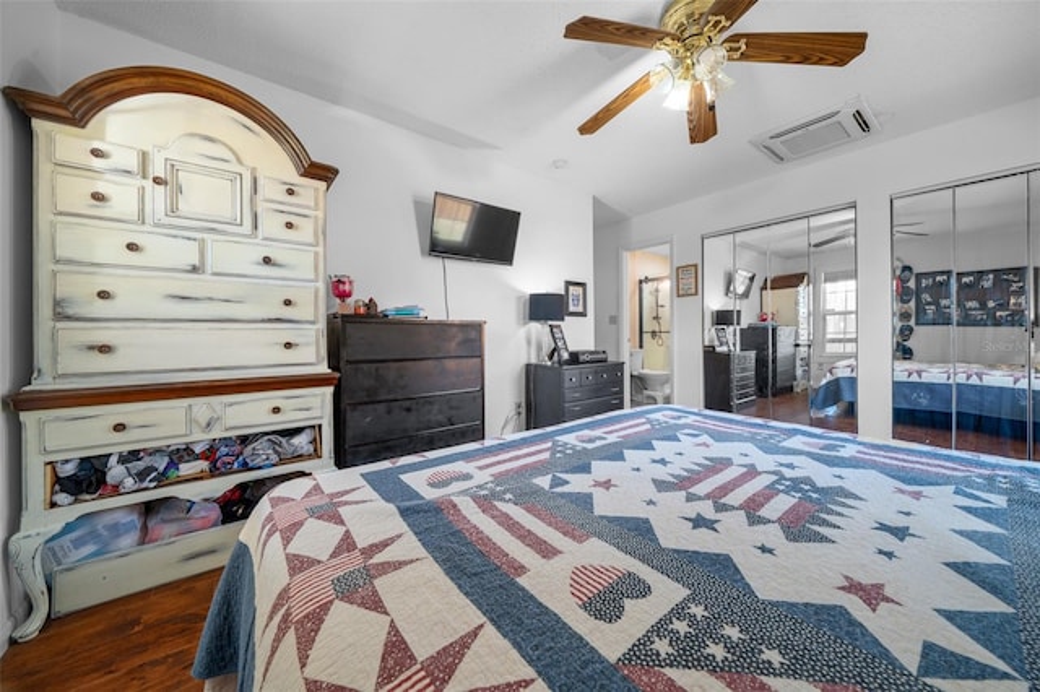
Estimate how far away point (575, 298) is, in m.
4.00
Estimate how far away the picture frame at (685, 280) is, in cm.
432.2
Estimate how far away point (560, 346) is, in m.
3.55
